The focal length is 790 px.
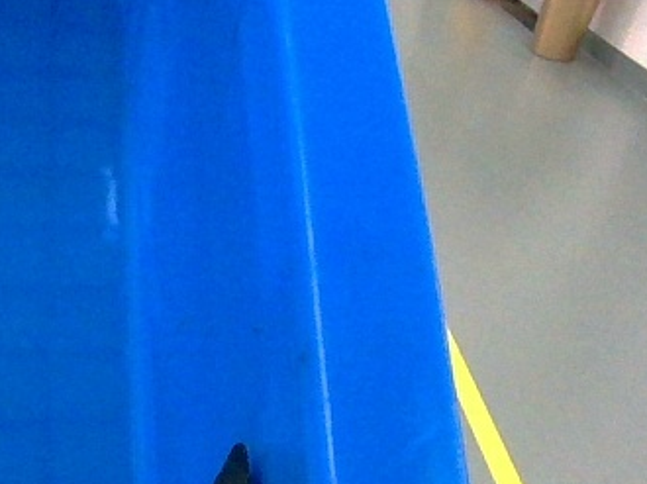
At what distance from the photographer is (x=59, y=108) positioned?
0.257 m

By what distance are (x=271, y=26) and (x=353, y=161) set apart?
2.4cm

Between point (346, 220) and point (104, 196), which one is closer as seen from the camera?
point (346, 220)

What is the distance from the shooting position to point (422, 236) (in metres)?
0.085

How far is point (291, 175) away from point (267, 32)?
0.080 feet

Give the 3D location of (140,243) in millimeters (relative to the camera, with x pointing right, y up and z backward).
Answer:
(-58, -1, -247)

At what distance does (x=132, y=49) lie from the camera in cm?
26.3

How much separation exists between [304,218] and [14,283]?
0.173 meters

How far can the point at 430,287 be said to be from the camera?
83mm

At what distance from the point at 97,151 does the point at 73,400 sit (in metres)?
0.083

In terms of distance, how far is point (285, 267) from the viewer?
0.087 meters

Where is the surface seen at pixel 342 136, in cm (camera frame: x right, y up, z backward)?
(0.2, 1.2, -8.9)

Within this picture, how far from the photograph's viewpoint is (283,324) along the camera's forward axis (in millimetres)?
86

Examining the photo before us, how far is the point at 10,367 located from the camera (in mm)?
219

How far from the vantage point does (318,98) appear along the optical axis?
90 millimetres

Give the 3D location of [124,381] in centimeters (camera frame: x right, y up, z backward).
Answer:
(-5.8, -4.1, -22.4)

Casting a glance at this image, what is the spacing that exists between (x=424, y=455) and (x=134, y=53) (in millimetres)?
217

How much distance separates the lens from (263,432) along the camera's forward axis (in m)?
0.090

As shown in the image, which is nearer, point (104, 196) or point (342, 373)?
point (342, 373)

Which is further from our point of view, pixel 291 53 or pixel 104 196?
pixel 104 196
